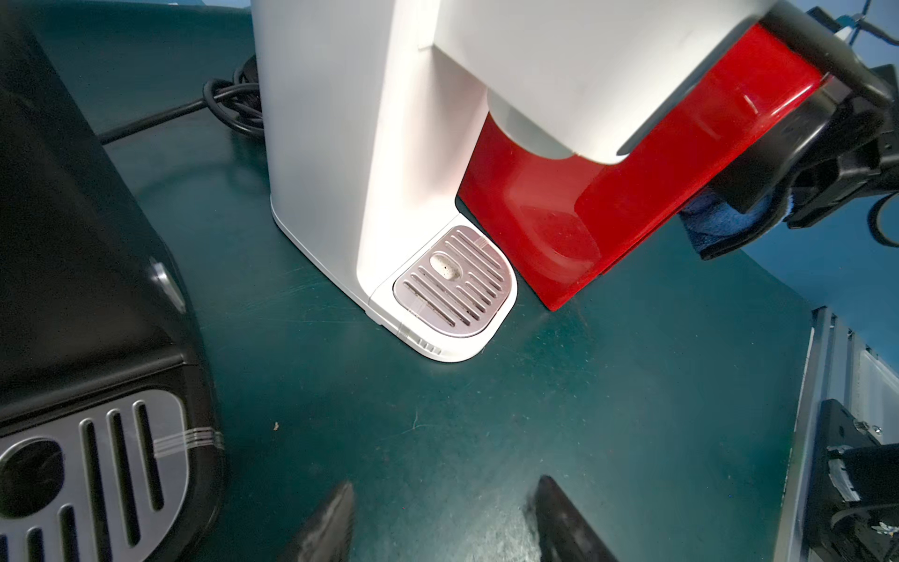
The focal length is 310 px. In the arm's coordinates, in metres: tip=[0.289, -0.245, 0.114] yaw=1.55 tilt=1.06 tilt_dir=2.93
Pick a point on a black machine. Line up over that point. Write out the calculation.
Black machine: pixel (114, 455)
Where the gripper would land: (388, 481)
Gap right in the image ≈ -0.122 m
Gap up in the image ≈ 0.007 m
Image right, in the arm's axes = (cos(yaw), sin(yaw)) = (cos(1.55), sin(1.55)) = (0.021, 1.000)
Image up, in the arm's axes = (-sin(yaw), cos(yaw)) = (-1.000, 0.021)
Move = gap right × image right + gap up × image up = -0.122 × (0.021, 1.000) + 0.007 × (-1.000, 0.021) = (-0.010, -0.122) m
Goal = tip + move = (0.289, -0.245) + (-0.010, -0.122) = (0.279, -0.367) m
Length of the move = √((-0.010)² + (-0.122)²) = 0.122 m
Lined up to begin with (within 0.02 m)? 0.122 ≥ 0.02, so no
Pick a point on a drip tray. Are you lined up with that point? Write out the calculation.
Drip tray: pixel (454, 287)
Where the gripper would land: (388, 481)
Gap right in the image ≈ 0.033 m
Gap up in the image ≈ 0.114 m
Image right, in the arm's axes = (cos(yaw), sin(yaw)) = (cos(1.55), sin(1.55)) = (0.021, 1.000)
Image up, in the arm's axes = (-sin(yaw), cos(yaw)) = (-1.000, 0.021)
Move = gap right × image right + gap up × image up = 0.033 × (0.021, 1.000) + 0.114 × (-1.000, 0.021) = (-0.113, 0.035) m
Goal = tip + move = (0.289, -0.245) + (-0.113, 0.035) = (0.176, -0.210) m
Length of the move = √((-0.113)² + 0.035²) = 0.118 m
Lined up (within 0.02 m)? 0.118 ≥ 0.02, so no
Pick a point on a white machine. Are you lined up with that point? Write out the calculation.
White machine: pixel (379, 75)
Where the gripper would land: (388, 481)
Gap right in the image ≈ -0.039 m
Gap up in the image ≈ 0.122 m
Image right, in the arm's axes = (cos(yaw), sin(yaw)) = (cos(1.55), sin(1.55)) = (0.021, 1.000)
Image up, in the arm's axes = (-sin(yaw), cos(yaw)) = (-1.000, 0.021)
Move = gap right × image right + gap up × image up = -0.039 × (0.021, 1.000) + 0.122 × (-1.000, 0.021) = (-0.123, -0.036) m
Goal = tip + move = (0.289, -0.245) + (-0.123, -0.036) = (0.166, -0.281) m
Length of the move = √((-0.123)² + (-0.036)²) = 0.128 m
Lined up (within 0.02 m)? 0.128 ≥ 0.02, so no
